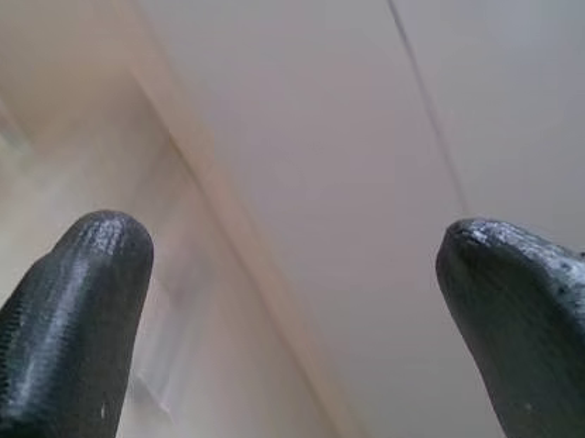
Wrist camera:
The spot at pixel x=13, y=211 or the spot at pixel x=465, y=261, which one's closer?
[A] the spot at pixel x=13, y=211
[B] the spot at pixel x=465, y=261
[B] the spot at pixel x=465, y=261

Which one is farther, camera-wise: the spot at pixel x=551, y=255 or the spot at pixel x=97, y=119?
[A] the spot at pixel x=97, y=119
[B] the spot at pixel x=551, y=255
[A] the spot at pixel x=97, y=119

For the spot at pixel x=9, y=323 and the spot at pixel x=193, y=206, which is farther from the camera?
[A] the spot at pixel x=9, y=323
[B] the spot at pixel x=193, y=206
[B] the spot at pixel x=193, y=206

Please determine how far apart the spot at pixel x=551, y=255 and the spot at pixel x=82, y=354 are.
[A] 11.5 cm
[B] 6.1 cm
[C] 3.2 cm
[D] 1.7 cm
[B] 6.1 cm

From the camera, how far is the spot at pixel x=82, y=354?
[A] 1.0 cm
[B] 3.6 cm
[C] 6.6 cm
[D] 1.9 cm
[C] 6.6 cm

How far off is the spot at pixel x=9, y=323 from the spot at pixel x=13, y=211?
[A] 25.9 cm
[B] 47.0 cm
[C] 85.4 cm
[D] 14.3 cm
[A] 25.9 cm

